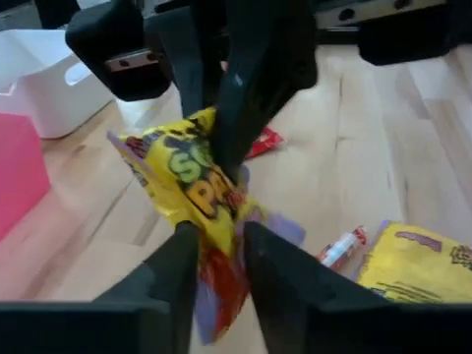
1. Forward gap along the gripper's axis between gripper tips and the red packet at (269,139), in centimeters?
around 21 centimeters
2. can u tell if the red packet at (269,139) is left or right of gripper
right
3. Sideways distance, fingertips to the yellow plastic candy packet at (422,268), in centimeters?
12 centimeters to the right
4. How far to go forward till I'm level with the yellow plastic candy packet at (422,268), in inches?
around 2 inches
